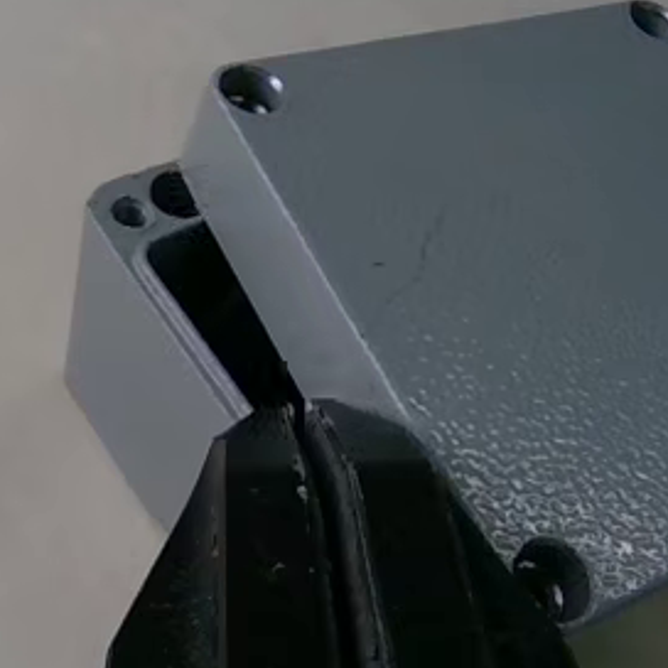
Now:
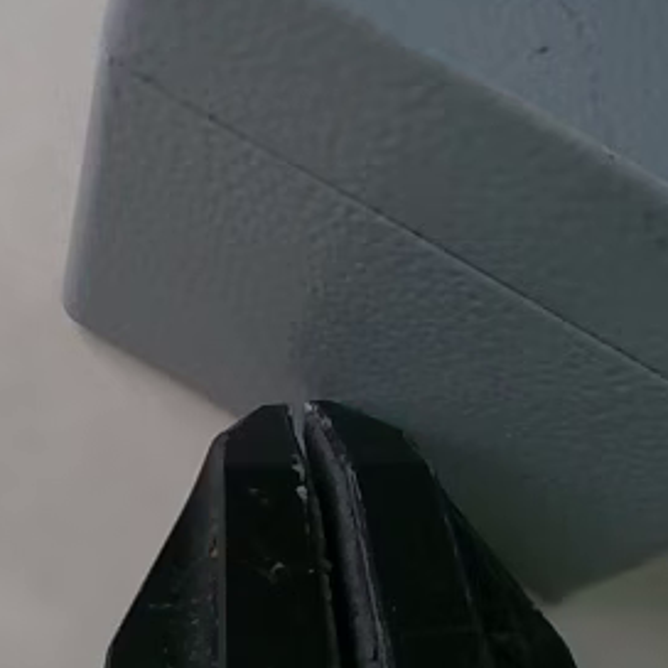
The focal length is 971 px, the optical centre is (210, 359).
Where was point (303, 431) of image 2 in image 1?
on the gripper
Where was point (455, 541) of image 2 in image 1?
on the gripper
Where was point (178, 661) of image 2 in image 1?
on the gripper
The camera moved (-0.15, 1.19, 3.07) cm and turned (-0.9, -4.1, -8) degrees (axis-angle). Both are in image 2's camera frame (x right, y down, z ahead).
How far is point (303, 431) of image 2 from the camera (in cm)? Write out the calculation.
Same point in image 1: it moves with the camera, so can't triangulate
Estimated depth ~ 9.2 cm
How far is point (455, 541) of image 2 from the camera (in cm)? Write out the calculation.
Same point in image 1: it moves with the camera, so can't triangulate
Estimated depth ~ 7.1 cm
